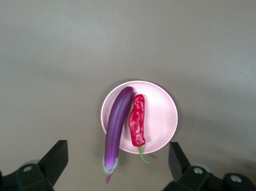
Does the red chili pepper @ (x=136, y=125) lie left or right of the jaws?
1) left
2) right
2

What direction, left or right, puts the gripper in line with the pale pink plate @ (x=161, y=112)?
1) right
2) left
1

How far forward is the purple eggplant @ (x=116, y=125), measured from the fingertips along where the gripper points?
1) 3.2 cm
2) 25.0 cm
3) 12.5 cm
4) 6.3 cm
2

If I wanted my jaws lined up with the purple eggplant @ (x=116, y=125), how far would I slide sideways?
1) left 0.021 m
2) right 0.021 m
1

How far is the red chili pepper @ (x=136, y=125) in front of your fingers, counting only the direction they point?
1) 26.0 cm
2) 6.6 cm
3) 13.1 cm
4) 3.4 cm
1

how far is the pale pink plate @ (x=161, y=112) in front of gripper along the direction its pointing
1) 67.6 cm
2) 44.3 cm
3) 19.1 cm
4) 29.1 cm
4

